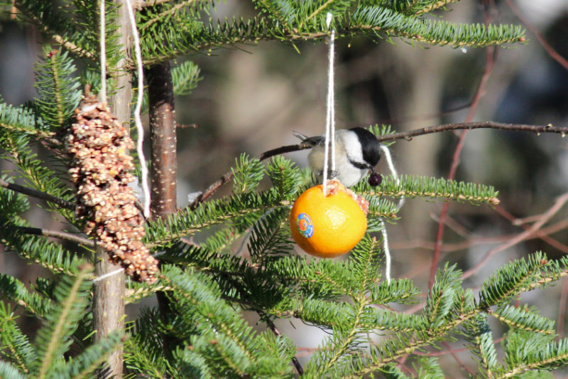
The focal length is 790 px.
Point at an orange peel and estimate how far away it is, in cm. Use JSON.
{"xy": [328, 220], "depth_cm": 69.5}
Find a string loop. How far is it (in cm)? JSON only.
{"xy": [330, 109], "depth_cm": 71.5}
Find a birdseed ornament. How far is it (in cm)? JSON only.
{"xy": [108, 187], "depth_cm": 63.6}
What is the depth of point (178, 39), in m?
0.694
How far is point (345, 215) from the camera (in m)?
0.701
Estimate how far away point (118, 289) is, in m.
0.680
